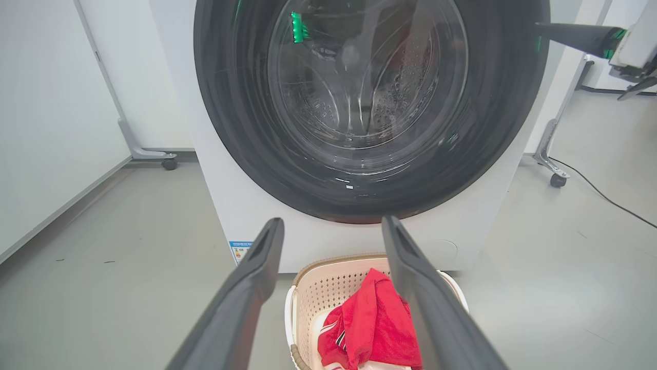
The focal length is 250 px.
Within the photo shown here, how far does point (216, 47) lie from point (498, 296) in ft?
2.407

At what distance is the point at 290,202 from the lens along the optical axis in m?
0.445

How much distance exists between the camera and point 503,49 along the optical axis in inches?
12.59

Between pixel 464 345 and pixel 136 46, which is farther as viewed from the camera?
pixel 136 46

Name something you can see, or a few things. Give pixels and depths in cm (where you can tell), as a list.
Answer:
- dark cable [605, 195]
- black door [370, 102]: 42.6 cm

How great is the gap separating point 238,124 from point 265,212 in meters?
0.189

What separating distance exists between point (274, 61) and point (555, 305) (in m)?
0.762

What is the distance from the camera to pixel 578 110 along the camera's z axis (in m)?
1.885

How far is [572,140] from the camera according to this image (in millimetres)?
1371

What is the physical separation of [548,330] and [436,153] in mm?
456

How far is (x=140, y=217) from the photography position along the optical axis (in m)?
0.815

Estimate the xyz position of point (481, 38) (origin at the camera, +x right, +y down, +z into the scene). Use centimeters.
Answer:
(20.3, -18.8, 32.5)

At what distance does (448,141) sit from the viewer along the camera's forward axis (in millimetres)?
391

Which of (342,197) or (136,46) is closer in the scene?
(342,197)

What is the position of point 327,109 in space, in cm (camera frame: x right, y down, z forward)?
(0.0, -12.3, 43.6)

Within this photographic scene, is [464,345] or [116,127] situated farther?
[116,127]

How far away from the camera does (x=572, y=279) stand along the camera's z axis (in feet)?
1.985

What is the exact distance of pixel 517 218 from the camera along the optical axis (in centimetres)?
80.6
